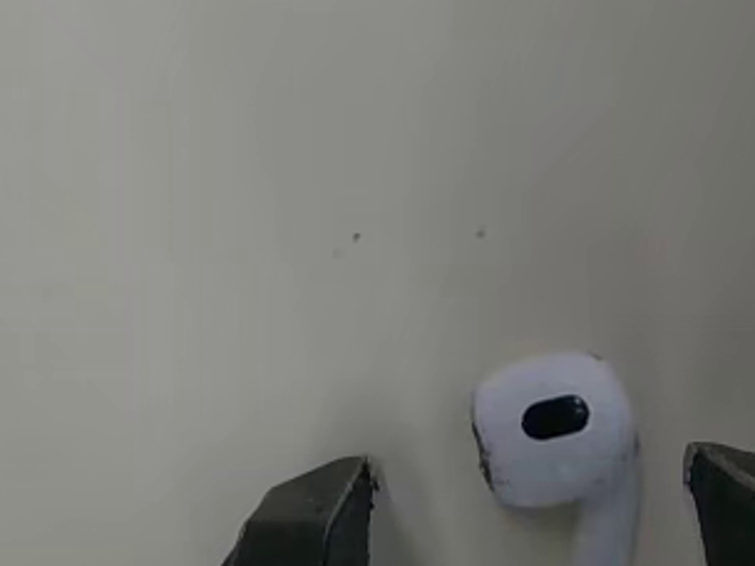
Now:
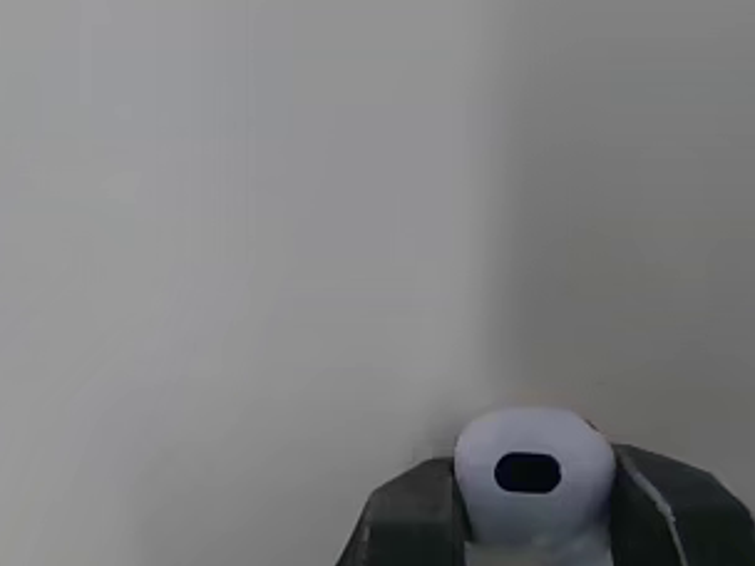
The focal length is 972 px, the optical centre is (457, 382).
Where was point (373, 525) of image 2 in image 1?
on the gripper
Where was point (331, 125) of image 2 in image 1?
out of view
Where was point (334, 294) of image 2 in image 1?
out of view
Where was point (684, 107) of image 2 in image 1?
[123, 479]
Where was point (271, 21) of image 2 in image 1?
out of view
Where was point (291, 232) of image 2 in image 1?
out of view
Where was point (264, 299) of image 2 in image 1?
out of view
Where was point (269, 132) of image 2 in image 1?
out of view
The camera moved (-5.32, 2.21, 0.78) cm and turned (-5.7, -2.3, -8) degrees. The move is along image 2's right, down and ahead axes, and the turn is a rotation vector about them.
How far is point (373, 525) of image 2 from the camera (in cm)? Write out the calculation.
In image 1: it moves with the camera, so can't triangulate
Depth by eye ≈ 7.7 cm
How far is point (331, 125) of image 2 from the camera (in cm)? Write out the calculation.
In image 1: out of view, so can't triangulate
Depth by eye ≈ 9.6 cm
